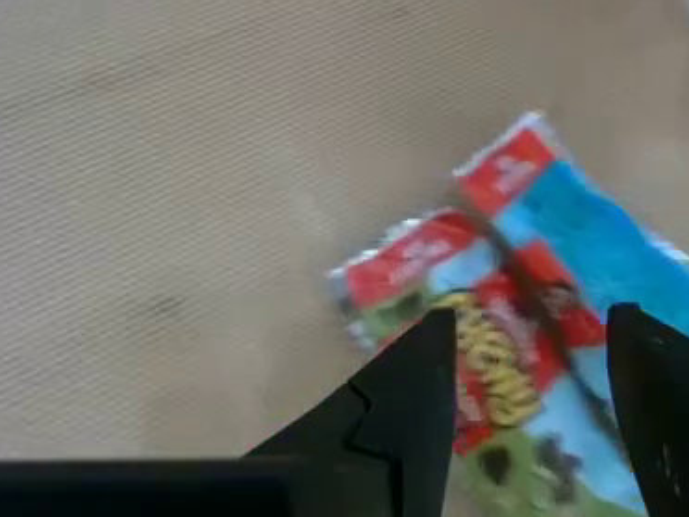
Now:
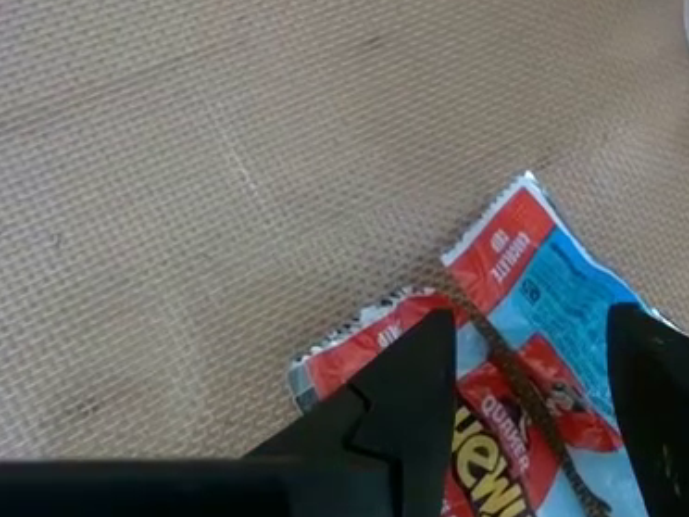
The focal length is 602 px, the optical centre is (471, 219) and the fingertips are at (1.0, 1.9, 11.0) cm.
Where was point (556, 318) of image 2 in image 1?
[556, 227]
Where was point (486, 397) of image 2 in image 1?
[496, 299]
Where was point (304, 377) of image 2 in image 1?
[343, 284]
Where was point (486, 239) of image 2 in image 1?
[493, 162]
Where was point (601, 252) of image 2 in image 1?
[602, 182]
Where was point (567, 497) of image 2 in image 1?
[570, 392]
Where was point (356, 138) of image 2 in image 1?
[382, 84]
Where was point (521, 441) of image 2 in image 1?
[528, 338]
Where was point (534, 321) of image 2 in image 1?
[535, 228]
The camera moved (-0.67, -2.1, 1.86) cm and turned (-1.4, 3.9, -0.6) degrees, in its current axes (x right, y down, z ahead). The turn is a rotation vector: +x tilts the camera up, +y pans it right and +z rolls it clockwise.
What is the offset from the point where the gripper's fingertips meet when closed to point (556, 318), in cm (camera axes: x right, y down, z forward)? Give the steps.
In image 1: (556, 227)
Lens distortion: small
Corrected for the turn = (556, 227) rotated by (1.4, -3.9, 0.6) degrees = (515, 213)
Parallax in y = 213 - 318 = -105 px
Pixels from centre = 213 - 219 = -6 px
Depth = (focal length × move down - pixels from centre × move ahead) / parallax = (602 × (-2.1) - (-6) × 1.86) / (-105) = (-1264.2 - (-11.16)) / (-105) = -1253.04 / (-105) = 11.9 cm
Right of the camera = (x - centre x) × depth / focal length = (556 - 471) × 11.9 / 602 = 1.7 cm
Down from the camera = (y - centre y) × depth / focal length = (318 - 219) × 11.9 / 602 = 2.0 cm
Offset = (right, down, depth) - fingertips = (1.7, 2.0, 11.9) - (1.0, 1.9, 11.0) = (0.7, 0.1, 0.9) cm
Between the fingers? maybe
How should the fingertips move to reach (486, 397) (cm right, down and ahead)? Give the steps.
In image 1: (496, 299)
Lens distortion: small
Corrected for the turn = (496, 299) rotated by (1.4, -3.9, 0.6) degrees = (454, 284)
Parallax in y = 284 - 397 = -113 px
Pixels from centre = 284 - 219 = 65 px
Depth = (focal length × move down - pixels from centre × move ahead) / parallax = (602 × (-2.1) - 65 × 1.86) / (-113) = (-1264.2 - 120.9) / (-113) = -1385.1 / (-113) = 12.3 cm
Right of the camera = (x - centre x) × depth / focal length = (486 - 471) × 12.3 / 602 = 0.3 cm
Down from the camera = (y - centre y) × depth / focal length = (397 - 219) × 12.3 / 602 = 3.6 cm
Offset = (right, down, depth) - fingertips = (0.3, 3.6, 12.3) - (1.0, 1.9, 11.0) = (-0.7, 1.7, 1.3) cm
Between the fingers? no
